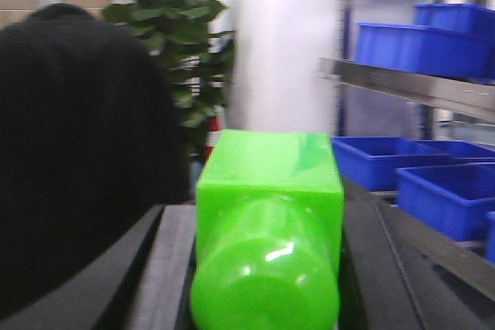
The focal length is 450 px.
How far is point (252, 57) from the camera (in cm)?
235.4
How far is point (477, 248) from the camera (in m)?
1.52
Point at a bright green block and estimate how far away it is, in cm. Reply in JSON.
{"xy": [266, 175], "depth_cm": 9.1}
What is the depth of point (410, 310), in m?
0.07
